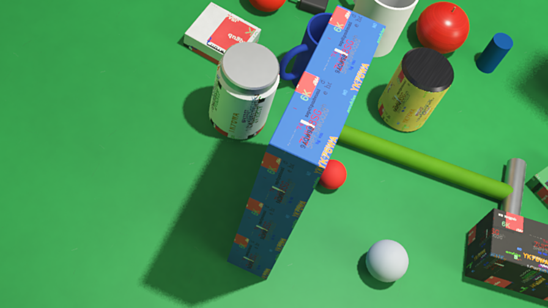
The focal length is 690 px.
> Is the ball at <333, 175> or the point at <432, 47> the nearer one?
ball at <333, 175>
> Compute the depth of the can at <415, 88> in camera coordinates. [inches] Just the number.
35.9
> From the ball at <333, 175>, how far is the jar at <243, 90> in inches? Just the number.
6.5
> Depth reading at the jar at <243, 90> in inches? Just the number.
33.1
